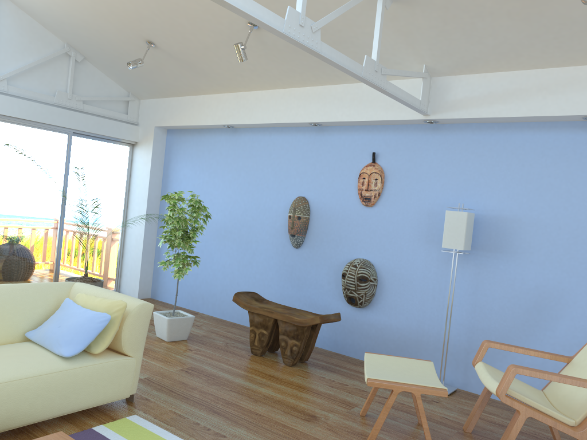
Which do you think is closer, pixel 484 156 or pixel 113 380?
pixel 113 380

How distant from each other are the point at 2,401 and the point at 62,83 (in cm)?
431

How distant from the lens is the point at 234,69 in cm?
515

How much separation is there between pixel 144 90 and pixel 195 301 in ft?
8.80

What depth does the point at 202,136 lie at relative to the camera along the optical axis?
617 cm

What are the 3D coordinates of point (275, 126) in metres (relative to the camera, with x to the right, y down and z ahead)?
(-0.19, -1.00, 5.48)

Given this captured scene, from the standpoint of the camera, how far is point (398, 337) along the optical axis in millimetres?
4534

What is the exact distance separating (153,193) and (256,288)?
1998 mm

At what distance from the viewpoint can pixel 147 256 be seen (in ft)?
21.4

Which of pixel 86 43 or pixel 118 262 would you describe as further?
pixel 118 262

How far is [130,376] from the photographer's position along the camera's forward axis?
3110mm

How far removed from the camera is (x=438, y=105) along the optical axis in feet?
13.8

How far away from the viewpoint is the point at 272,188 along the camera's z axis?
18.0ft

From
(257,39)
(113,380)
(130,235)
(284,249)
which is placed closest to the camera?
(113,380)

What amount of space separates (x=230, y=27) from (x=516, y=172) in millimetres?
2715

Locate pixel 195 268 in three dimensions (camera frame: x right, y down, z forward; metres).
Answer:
(-1.18, 0.58, 6.13)

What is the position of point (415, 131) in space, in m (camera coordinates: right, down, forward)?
(1.09, -0.79, 4.53)

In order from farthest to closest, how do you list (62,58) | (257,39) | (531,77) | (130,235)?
1. (130,235)
2. (62,58)
3. (257,39)
4. (531,77)

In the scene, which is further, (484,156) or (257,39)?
(257,39)

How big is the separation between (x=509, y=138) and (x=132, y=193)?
4.62 metres

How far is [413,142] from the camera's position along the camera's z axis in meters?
4.53

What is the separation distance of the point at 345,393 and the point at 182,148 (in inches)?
151

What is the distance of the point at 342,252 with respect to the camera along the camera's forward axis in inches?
194
